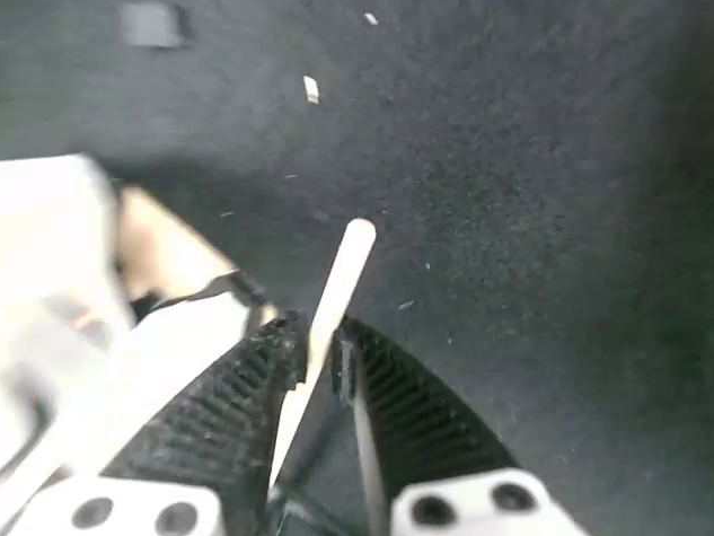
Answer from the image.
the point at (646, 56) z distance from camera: 0.125 m
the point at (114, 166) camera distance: 0.144 m
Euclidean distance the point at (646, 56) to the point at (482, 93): 0.041 m
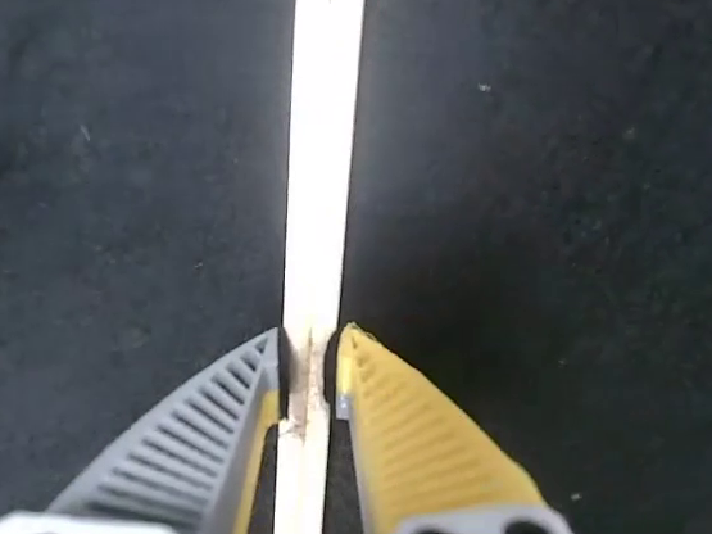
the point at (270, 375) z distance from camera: 0.116 m
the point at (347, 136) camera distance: 0.117 m
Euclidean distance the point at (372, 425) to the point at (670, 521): 0.102 m
